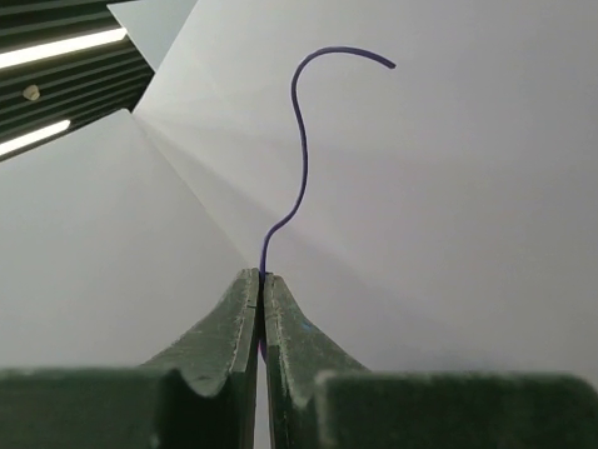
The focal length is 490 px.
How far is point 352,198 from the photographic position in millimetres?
770

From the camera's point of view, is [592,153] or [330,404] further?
[592,153]

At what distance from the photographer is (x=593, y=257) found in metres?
0.640

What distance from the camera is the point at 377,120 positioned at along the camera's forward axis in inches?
26.62

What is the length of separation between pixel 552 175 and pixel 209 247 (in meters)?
0.600

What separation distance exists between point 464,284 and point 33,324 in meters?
0.640

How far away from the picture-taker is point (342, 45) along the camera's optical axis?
25.11 inches

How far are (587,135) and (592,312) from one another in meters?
0.254

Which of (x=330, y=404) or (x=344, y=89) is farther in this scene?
(x=344, y=89)

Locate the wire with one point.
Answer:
(303, 145)

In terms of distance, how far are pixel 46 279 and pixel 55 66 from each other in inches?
106.32

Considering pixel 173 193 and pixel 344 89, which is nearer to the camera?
pixel 344 89

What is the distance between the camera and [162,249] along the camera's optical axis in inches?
34.71

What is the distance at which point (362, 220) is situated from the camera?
784 millimetres

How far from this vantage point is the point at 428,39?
23.11 inches

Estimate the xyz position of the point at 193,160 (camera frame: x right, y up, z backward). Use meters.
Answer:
(-0.201, 0.121, -0.920)

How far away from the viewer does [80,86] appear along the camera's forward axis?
3.397 m

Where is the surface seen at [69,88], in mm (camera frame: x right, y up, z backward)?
(-1599, 950, -3304)
